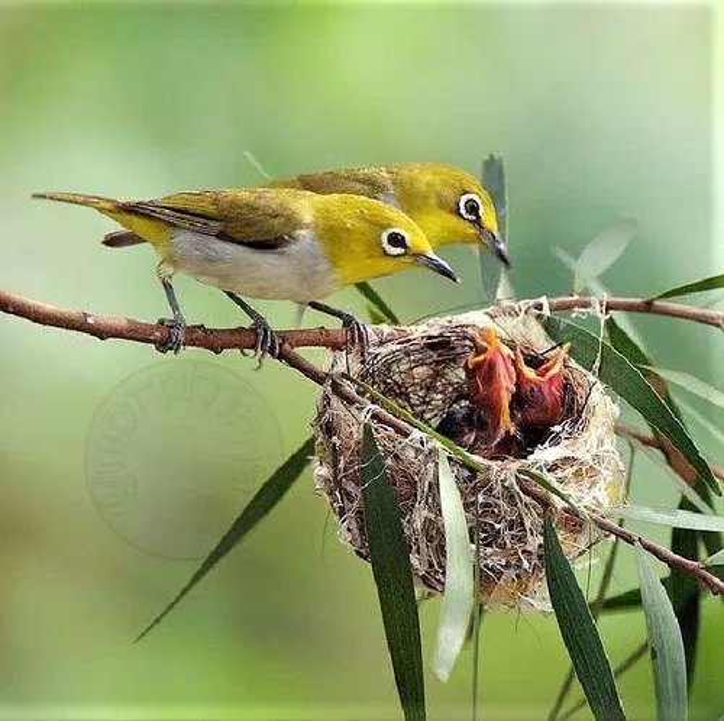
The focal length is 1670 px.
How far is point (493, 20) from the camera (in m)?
0.493
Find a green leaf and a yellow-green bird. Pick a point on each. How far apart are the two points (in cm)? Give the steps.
Green leaf: pixel (452, 574), depth ≈ 39.5 cm
Yellow-green bird: pixel (265, 243), depth ≈ 43.4 cm
Gap in the image plane ≈ 9.3 cm
Depth gap = 43.4 - 39.5 = 3.9 cm
Straight-line distance = √(gap in the image plane² + depth gap²) = √(9.3² + 3.9²) = 10.1 cm
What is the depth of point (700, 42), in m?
0.497
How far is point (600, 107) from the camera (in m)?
0.497
